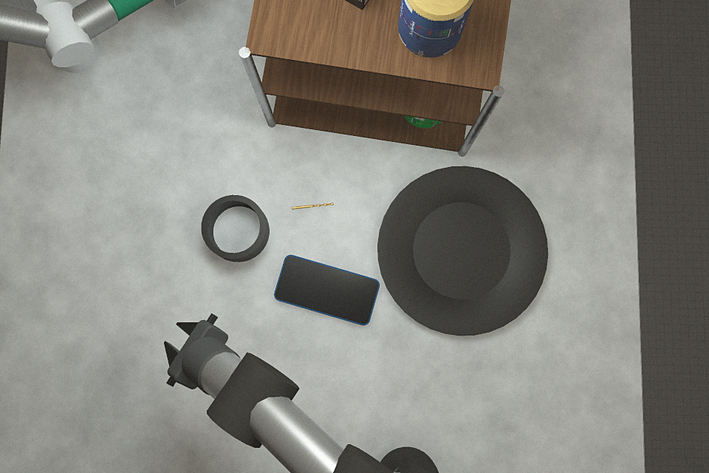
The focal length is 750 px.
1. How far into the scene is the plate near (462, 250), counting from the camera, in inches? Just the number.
44.2
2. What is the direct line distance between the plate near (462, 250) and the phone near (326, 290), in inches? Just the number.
8.3
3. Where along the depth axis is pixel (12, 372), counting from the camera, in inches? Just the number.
43.4
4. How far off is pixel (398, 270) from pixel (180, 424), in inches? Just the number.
15.3
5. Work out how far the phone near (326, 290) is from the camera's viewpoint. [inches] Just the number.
43.7
